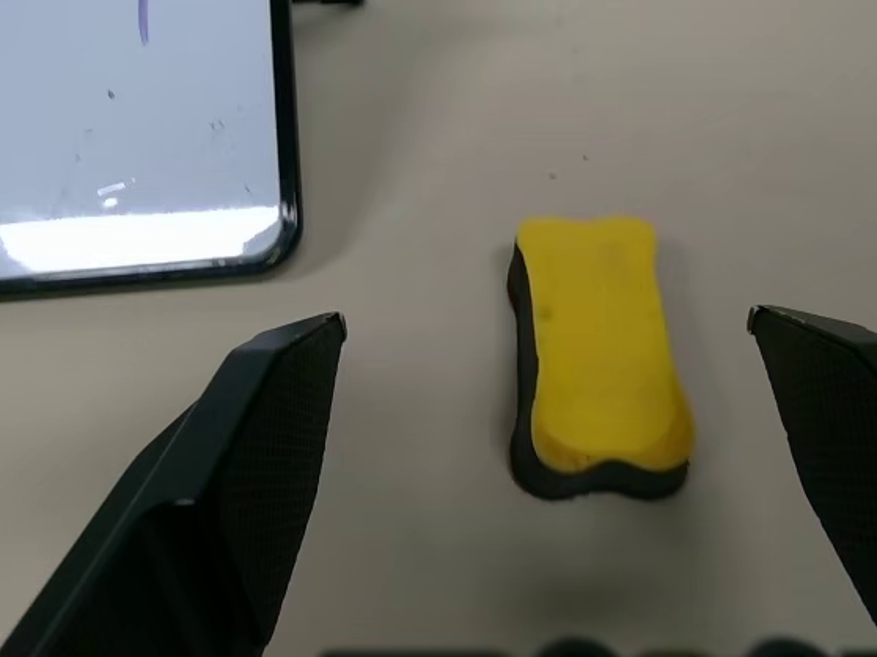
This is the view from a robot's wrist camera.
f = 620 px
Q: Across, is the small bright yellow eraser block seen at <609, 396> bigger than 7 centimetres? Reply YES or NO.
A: NO
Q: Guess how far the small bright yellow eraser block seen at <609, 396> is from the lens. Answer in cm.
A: 12.7 centimetres
